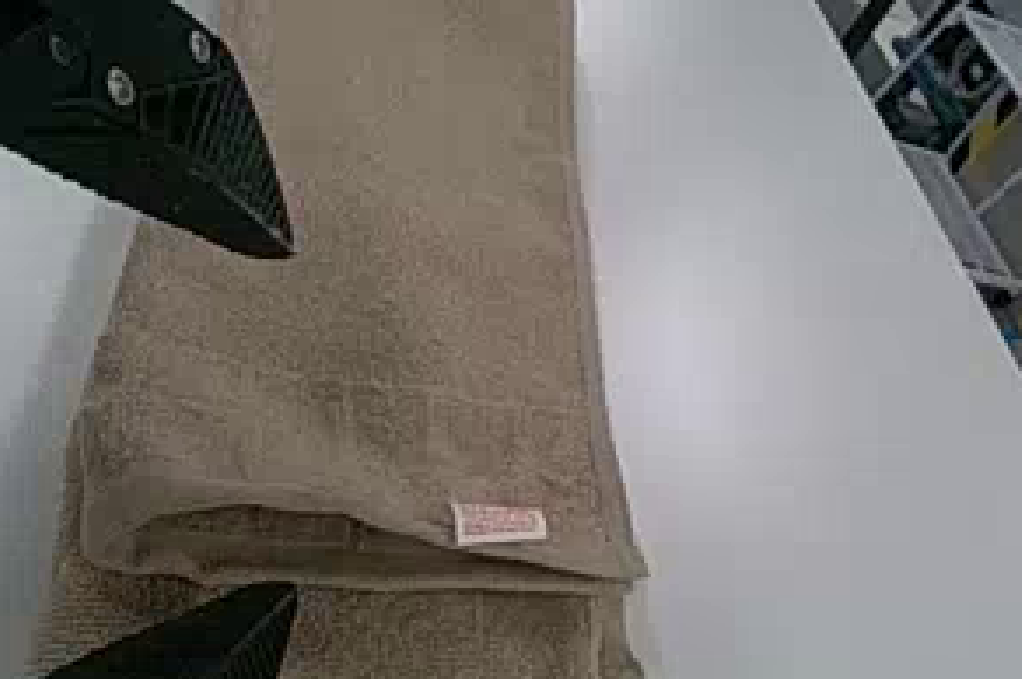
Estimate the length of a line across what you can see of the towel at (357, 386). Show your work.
Real span ≈ 17.1 cm
Endpoints: (89, 386), (600, 386)
Span in pixels = 600 - 89 = 511 px
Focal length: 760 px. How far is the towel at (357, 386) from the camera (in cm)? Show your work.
Distance from the camera = focal length · real span / span in pixels = 760 · 17.1 / 511 = 25.4 cm
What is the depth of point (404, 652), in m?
0.222
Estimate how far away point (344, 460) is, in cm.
23.9
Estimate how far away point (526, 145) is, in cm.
37.1
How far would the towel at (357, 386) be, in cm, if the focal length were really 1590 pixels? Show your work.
Distance from the camera = focal length · real span / span in pixels = 1590 · 17.1 / 511 = 53.2 cm
